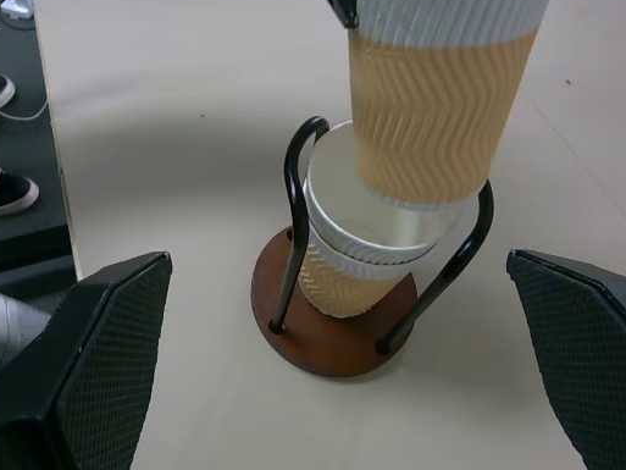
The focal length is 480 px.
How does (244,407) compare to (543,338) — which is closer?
(543,338)

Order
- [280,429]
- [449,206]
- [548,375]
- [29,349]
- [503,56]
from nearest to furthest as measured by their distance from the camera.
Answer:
[29,349] → [548,375] → [503,56] → [449,206] → [280,429]

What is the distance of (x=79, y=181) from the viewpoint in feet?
1.067

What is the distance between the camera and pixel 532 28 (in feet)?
0.455

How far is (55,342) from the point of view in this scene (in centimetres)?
6.5

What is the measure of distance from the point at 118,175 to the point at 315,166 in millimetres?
179

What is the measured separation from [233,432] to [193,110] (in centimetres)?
24.0

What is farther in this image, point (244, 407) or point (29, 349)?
point (244, 407)

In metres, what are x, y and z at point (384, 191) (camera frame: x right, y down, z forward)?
(0.027, -0.017, 0.184)

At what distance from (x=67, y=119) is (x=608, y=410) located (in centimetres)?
37.7

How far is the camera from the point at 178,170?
343 millimetres

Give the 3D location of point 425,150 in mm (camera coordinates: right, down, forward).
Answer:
(38, -29, 164)

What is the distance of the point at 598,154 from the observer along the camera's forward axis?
418mm

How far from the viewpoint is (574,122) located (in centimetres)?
43.4

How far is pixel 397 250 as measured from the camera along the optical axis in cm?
20.6

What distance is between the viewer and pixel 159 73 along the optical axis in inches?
15.25

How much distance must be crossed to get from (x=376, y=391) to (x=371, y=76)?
0.195 meters

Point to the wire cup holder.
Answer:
[326,344]
